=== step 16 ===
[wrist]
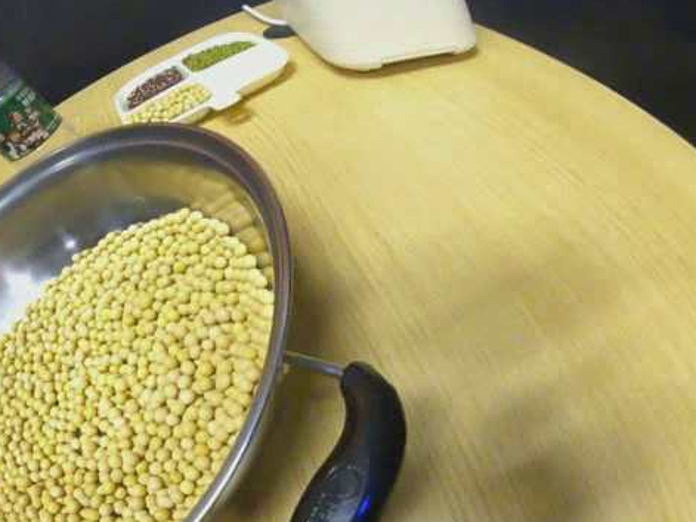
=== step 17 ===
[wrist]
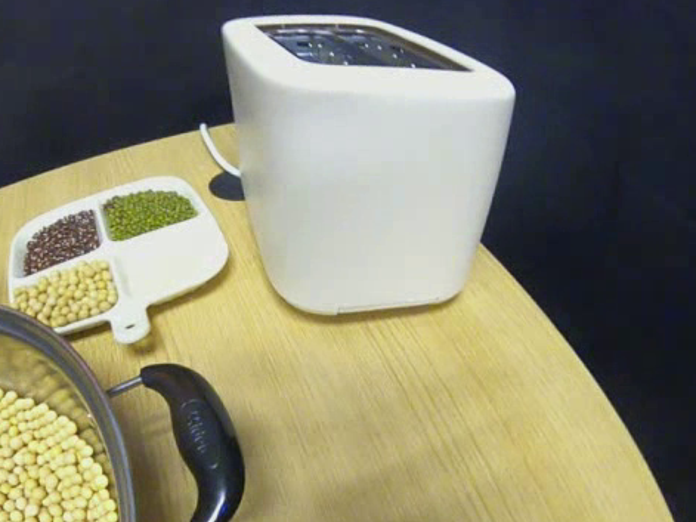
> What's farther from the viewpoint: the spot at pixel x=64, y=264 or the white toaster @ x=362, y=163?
the spot at pixel x=64, y=264
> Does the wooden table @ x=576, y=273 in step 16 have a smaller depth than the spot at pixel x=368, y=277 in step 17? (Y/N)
Y
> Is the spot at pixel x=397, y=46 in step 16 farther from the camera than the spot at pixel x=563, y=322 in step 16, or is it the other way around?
the spot at pixel x=397, y=46 in step 16
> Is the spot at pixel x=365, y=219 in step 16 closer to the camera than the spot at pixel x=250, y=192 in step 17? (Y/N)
Y
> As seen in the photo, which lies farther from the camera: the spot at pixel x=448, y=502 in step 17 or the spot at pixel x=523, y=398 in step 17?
the spot at pixel x=523, y=398 in step 17
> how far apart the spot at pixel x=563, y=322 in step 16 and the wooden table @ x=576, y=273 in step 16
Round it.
3 cm
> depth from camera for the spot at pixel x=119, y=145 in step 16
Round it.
23 cm
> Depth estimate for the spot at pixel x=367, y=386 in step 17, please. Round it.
25 cm
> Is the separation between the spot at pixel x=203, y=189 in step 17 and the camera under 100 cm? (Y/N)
Y
